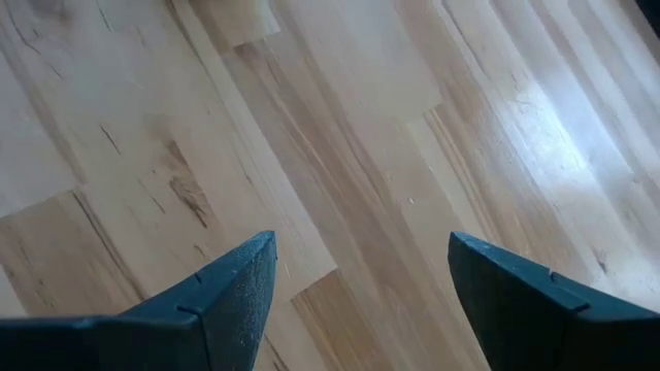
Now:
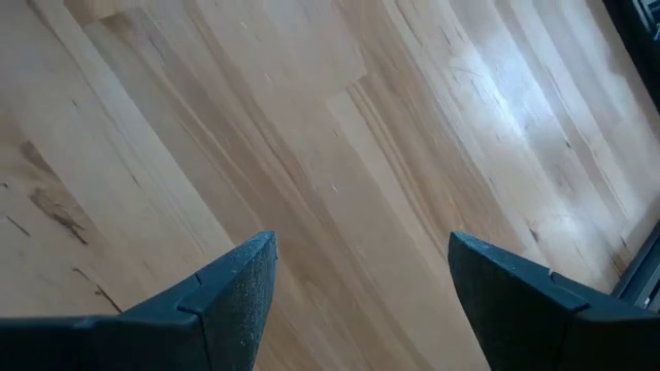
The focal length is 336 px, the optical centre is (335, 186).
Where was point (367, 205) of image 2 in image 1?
[440, 219]
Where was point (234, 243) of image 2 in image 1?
[324, 241]
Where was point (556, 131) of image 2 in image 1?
[621, 166]
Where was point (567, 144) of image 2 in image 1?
[633, 179]
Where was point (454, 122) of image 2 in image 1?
[520, 150]
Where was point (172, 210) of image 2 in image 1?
[275, 206]
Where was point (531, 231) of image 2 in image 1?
[598, 261]
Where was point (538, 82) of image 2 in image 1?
[601, 119]
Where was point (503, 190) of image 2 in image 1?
[569, 218]
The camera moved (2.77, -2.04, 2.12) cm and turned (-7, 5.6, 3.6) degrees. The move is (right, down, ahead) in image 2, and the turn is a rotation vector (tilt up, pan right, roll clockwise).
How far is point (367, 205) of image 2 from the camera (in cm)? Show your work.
Same point in image 1: (440, 219)
Lens distortion: small
Corrected for the turn = (440, 219) rotated by (7, -5.6, -3.6) degrees = (405, 172)
Disparity in x = 405 − 367 = 38 px
Pixels from centre = 405 − 335 = 70 px
Depth = (focal length × move right − pixels from centre × move ahead) / disparity = (336 × 2.77 − 70 × 2.12) / 38 = (930.72 − 148.4) / 38 = 782.32 / 38 = 20.6 cm
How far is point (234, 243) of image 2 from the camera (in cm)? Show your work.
Same point in image 1: (324, 241)
Lens distortion: small
Corrected for the turn = (324, 241) rotated by (7, -5.6, -3.6) degrees = (293, 201)
Disparity in x = 293 − 234 = 59 px
Pixels from centre = 293 − 335 = -42 px
Depth = (focal length × move right − pixels from centre × move ahead) / disparity = (336 × 2.77 − (-42) × 2.12) / 59 = (930.72 − (-89.04)) / 59 = 1019.76 / 59 = 17.3 cm
